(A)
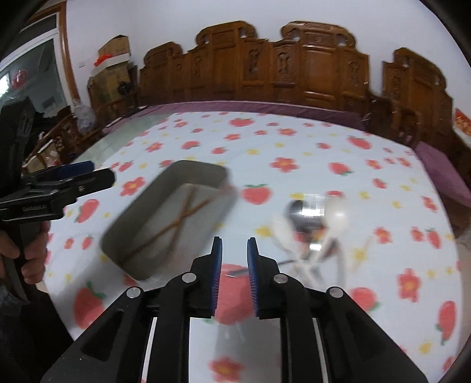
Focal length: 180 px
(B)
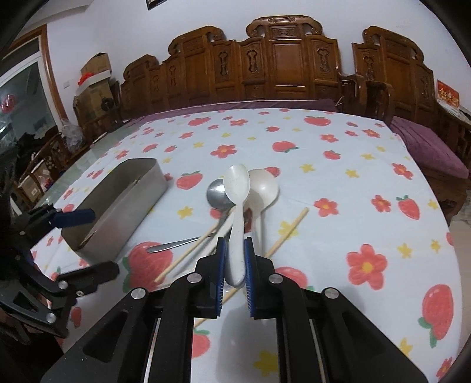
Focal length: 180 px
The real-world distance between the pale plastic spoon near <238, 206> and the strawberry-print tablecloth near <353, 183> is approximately 8.1 inches.
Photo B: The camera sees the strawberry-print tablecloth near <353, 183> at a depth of 9.7 inches.
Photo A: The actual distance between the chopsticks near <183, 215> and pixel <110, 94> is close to 75.7 inches.
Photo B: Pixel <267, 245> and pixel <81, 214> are 8.6 inches apart.
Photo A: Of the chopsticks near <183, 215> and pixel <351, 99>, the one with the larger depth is pixel <351, 99>.
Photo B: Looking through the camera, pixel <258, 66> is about 39.0 inches away.
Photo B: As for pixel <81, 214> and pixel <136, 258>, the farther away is pixel <136, 258>.
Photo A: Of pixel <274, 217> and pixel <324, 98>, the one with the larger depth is pixel <324, 98>.
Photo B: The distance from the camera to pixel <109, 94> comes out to 57.3 inches.
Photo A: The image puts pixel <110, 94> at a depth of 51.7 inches.
